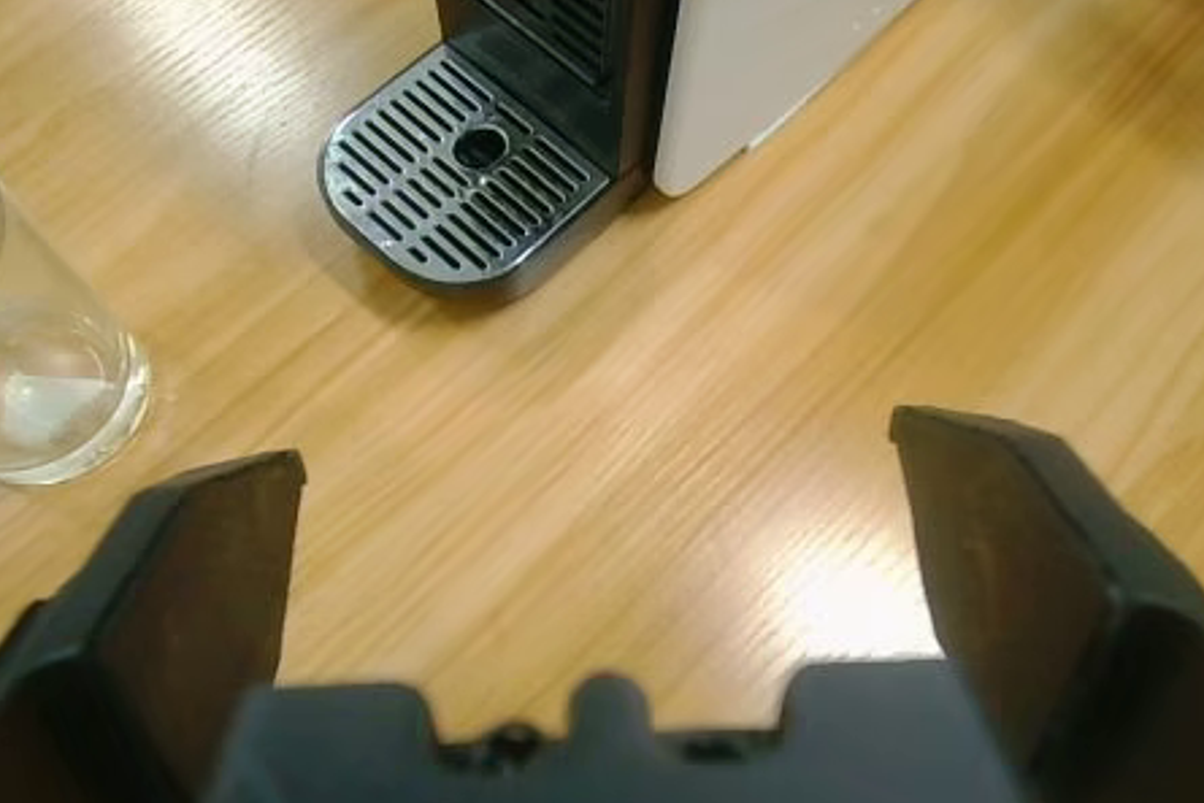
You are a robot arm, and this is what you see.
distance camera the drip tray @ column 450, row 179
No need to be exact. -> About 27 cm.
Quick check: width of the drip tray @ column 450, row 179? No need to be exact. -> About 8 cm.
